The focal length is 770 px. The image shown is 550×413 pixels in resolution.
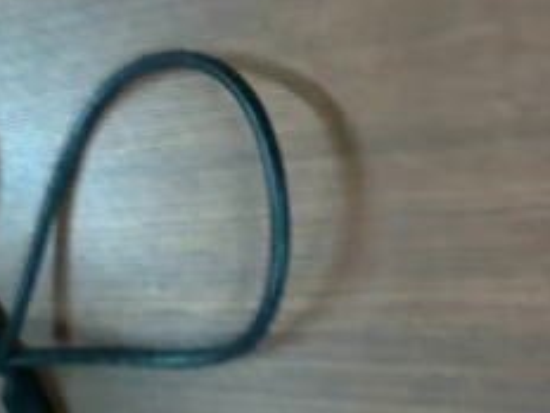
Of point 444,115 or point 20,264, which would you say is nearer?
point 444,115

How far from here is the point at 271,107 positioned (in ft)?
0.79

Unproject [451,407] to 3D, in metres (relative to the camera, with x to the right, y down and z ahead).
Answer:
(0.046, 0.055, 0.228)

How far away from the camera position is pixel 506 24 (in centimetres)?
22.3

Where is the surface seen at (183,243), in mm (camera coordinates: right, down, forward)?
(-30, 12, 251)

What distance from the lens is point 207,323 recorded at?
0.25m

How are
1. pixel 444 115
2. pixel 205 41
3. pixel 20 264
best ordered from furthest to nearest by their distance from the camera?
pixel 20 264 → pixel 205 41 → pixel 444 115

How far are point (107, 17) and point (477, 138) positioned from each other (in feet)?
0.41

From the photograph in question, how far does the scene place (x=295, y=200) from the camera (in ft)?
0.79

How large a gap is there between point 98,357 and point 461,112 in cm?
13.7

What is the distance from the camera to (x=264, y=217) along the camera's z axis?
0.24 metres

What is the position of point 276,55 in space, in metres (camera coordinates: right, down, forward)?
(-0.001, -0.046, 0.241)

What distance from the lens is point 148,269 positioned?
0.26 m

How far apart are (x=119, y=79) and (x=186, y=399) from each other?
0.356ft

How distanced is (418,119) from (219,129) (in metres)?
0.06

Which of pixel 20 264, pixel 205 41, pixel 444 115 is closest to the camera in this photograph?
pixel 444 115

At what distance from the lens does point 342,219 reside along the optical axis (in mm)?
236

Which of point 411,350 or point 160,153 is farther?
point 160,153

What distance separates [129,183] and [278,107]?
0.185ft

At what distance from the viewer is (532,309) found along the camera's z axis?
222 millimetres

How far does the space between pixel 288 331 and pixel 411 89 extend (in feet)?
0.26

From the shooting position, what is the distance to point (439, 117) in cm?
22.8

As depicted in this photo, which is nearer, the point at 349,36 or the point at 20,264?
the point at 349,36
